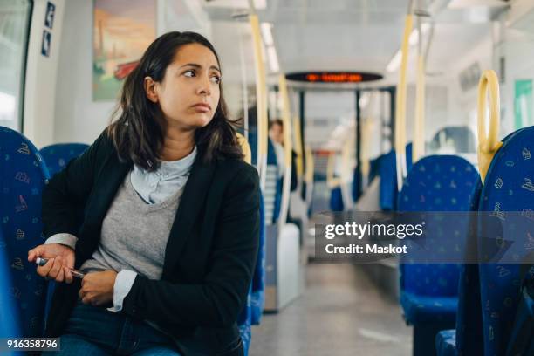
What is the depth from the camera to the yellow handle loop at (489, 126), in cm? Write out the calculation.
Edges: (484, 70), (484, 180)
Real span parallel to the image plane ≈ 28.9 cm
Apparent span = 180 − 70 = 110 px
Focal length ≈ 580 px
Distance = focal length × real span / apparent span = 580 × 28.9 / 110 = 152.4 cm
